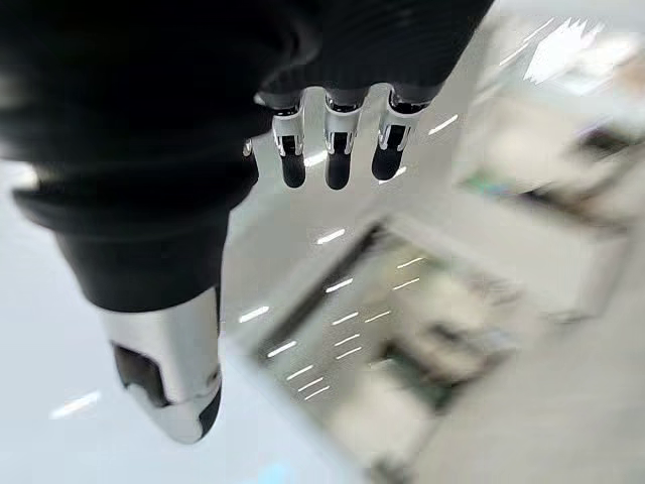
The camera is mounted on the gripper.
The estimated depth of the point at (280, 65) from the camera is 0.050 m.
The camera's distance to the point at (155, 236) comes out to 0.090 m.
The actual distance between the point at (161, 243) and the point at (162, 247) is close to 0.003 m.
